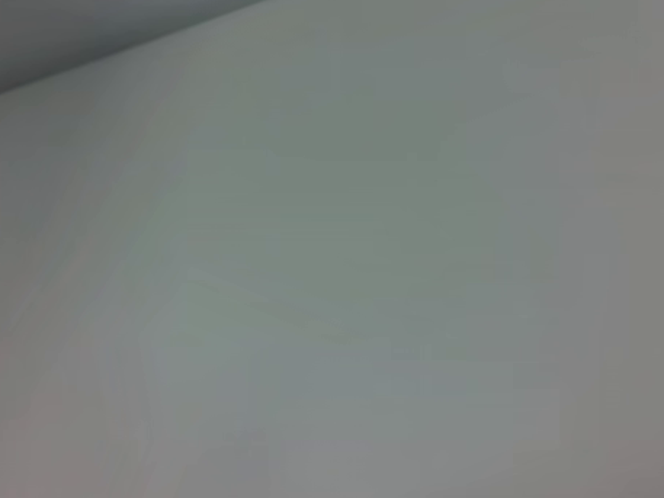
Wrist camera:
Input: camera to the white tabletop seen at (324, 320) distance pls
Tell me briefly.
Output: The white tabletop seen at (324, 320) sits 45.1 cm from the camera.
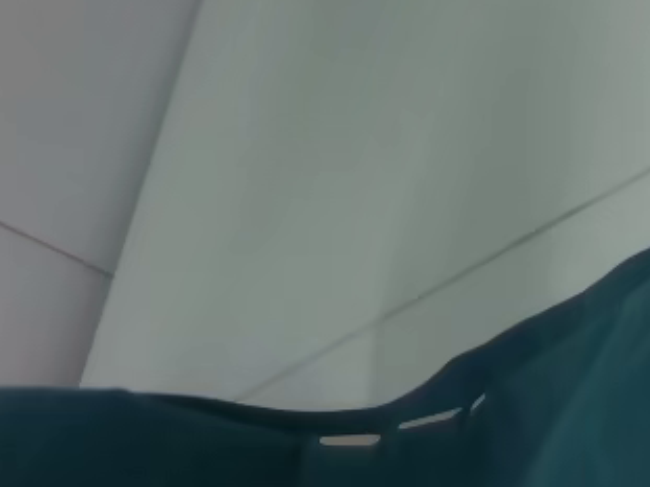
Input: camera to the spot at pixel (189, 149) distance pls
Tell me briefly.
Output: The spot at pixel (189, 149) sits 106.5 cm from the camera.
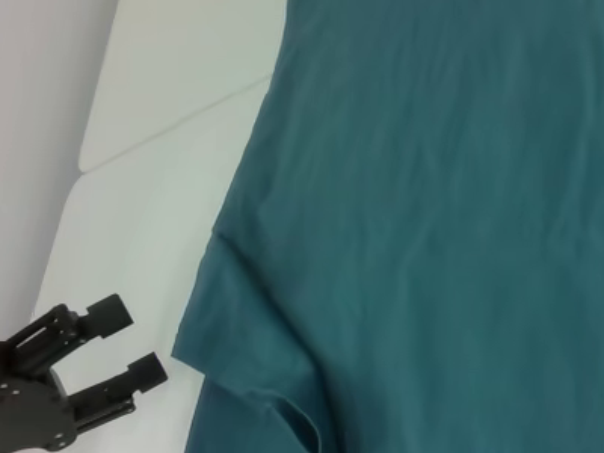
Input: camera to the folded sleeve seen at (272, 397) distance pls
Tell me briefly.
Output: The folded sleeve seen at (272, 397) sits 46.4 cm from the camera.
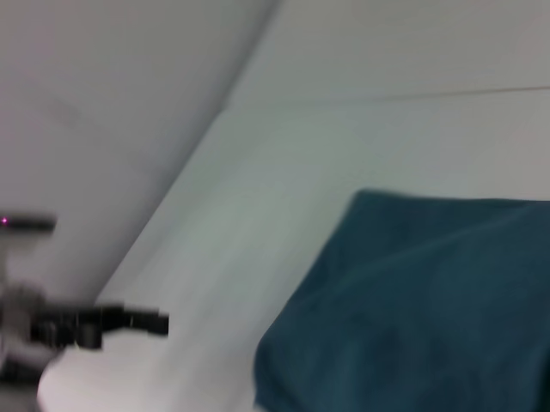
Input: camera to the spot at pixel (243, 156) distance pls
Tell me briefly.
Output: The spot at pixel (243, 156) sits 78.2 cm from the camera.
